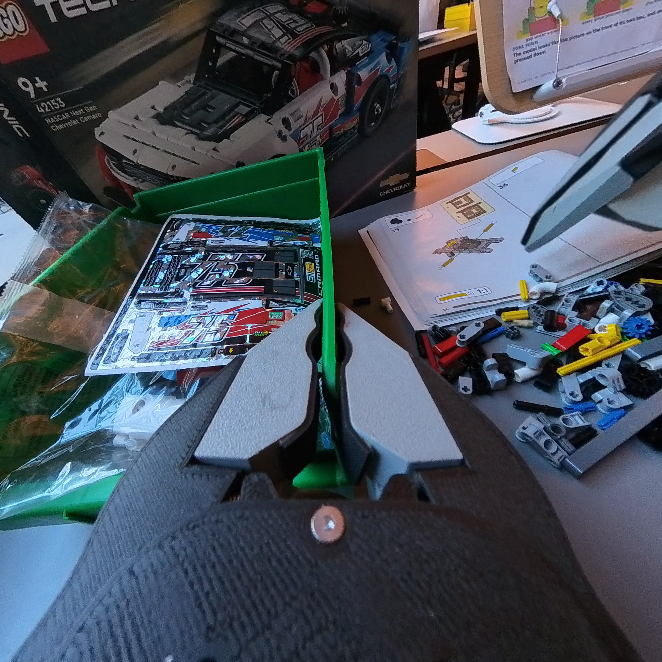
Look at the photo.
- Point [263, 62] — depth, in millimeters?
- around 283 mm
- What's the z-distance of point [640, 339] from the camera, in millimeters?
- around 175 mm
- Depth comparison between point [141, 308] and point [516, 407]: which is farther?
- point [141, 308]
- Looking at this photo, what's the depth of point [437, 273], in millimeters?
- around 270 mm
